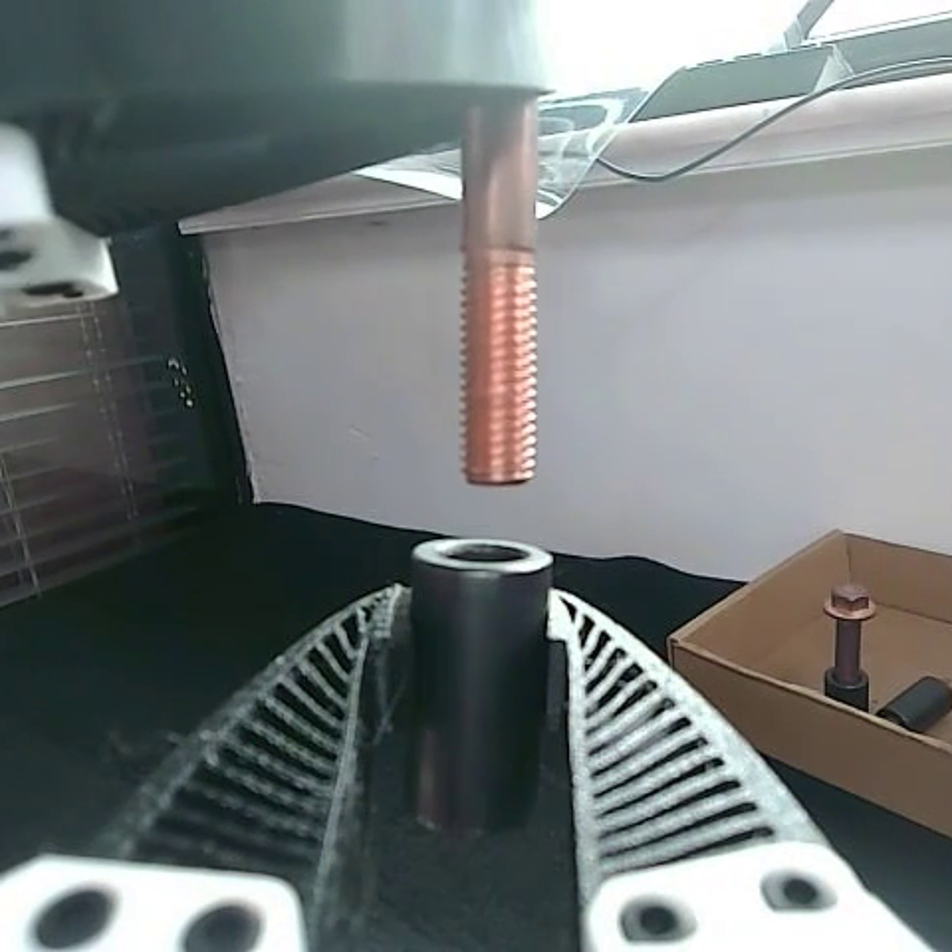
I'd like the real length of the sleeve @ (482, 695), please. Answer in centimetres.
My estimate is 4.2 centimetres.

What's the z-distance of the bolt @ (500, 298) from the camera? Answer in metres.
The depth is 0.123 metres.

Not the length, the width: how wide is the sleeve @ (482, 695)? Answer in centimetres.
It's about 1.9 centimetres across.

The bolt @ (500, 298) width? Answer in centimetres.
roughly 1.0 centimetres

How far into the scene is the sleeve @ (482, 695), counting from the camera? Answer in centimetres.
12.6 centimetres from the camera.

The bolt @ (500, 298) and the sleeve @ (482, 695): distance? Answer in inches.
Looks like 2.2 inches.

